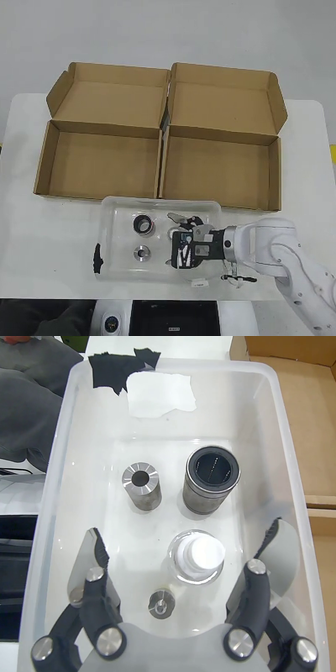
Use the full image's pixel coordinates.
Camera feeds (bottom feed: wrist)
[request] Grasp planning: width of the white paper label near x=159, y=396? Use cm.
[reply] 4.5 centimetres
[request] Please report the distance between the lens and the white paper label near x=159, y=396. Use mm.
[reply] 190 millimetres
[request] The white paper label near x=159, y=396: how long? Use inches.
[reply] 2.8 inches
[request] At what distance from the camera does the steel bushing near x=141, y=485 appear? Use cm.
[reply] 18.6 centimetres
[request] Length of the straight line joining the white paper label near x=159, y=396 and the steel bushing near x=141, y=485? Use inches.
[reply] 4.0 inches
